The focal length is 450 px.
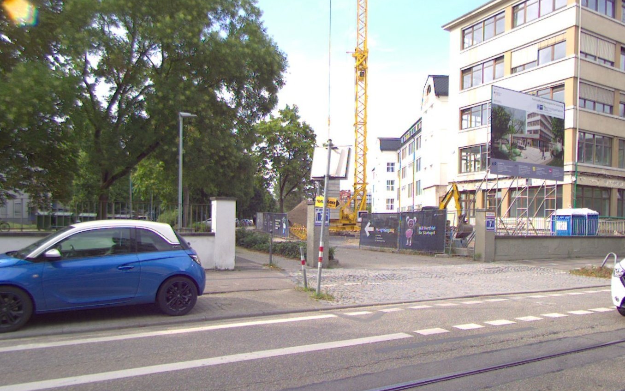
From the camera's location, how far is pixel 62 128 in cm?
1567

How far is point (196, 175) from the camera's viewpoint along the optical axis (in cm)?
2620

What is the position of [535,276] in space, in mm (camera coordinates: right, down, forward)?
(6598, 2287, 13184)

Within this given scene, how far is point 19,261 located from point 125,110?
12548 mm

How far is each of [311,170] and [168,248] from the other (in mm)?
3601

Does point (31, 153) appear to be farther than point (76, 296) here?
Yes

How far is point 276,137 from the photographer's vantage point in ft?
140

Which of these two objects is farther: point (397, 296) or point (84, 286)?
point (397, 296)

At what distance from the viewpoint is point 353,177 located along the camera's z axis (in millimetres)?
42583

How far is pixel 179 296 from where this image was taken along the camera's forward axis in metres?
7.34

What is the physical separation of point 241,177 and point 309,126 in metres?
22.6

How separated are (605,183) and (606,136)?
3886mm

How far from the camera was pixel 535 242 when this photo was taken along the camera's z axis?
19086 millimetres

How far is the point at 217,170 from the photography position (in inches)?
723

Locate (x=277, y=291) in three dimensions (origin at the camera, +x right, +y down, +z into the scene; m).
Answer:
(-0.70, 1.89, 9.19)

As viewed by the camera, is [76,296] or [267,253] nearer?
[76,296]

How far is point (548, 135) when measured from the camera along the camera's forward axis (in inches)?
811

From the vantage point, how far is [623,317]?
7.12 metres

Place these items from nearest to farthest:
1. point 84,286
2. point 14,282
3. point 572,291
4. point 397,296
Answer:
point 14,282
point 84,286
point 397,296
point 572,291

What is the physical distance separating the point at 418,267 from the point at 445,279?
188 centimetres

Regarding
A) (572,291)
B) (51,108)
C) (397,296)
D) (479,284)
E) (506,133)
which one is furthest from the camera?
(506,133)

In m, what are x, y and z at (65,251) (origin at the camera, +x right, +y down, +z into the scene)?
(-4.24, 0.93, 7.83)

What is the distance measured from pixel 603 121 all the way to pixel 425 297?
36.5 m
